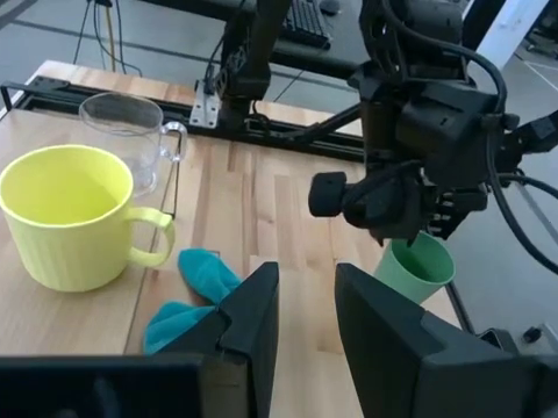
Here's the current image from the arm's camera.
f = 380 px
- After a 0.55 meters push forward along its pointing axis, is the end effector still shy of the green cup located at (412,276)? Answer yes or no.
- no
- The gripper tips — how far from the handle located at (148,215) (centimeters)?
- Something like 19.5 centimeters.
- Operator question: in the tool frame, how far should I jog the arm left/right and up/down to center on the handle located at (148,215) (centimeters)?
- Aligning the claw with the handle located at (148,215) in the tool frame takes 10.3 centimeters to the left and 4.0 centimeters down.
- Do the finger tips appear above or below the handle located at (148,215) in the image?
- The finger tips appear below the handle located at (148,215) in the image.
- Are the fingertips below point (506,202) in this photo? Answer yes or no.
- Yes.
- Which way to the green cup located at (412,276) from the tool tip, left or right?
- Should be right.
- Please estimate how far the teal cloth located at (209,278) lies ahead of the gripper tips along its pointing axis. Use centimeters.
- Looks like 31.5 centimeters.
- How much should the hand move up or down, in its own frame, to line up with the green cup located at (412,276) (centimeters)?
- The TCP, moving up or down in gripper coordinates to center on the green cup located at (412,276), needs to go 16.8 centimeters down.
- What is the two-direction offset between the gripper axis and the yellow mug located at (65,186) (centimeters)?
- To line the gripper up with the yellow mug located at (65,186) in its own frame, it should move 17.5 centimeters to the left and 2.6 centimeters down.
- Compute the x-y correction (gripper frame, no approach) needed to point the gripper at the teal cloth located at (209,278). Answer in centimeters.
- Aligning the claw with the teal cloth located at (209,278) in the end effector's frame takes 9.1 centimeters to the left and 18.0 centimeters down.
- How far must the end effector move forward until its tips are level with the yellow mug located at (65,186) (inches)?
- 7.4 inches from the fingertips.
